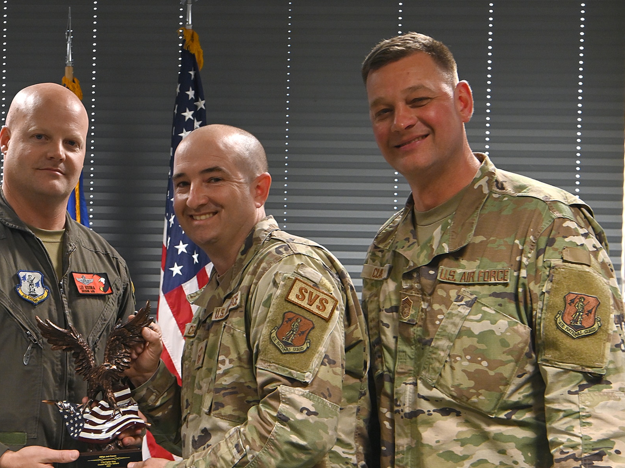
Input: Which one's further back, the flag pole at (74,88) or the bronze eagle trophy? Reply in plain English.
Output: The flag pole is the more distant one.
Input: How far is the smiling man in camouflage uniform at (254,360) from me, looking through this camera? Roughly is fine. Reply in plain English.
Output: Approximately 5 feet.
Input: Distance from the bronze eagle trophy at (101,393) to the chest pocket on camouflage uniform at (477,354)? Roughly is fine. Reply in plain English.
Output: I'd say 2 feet.
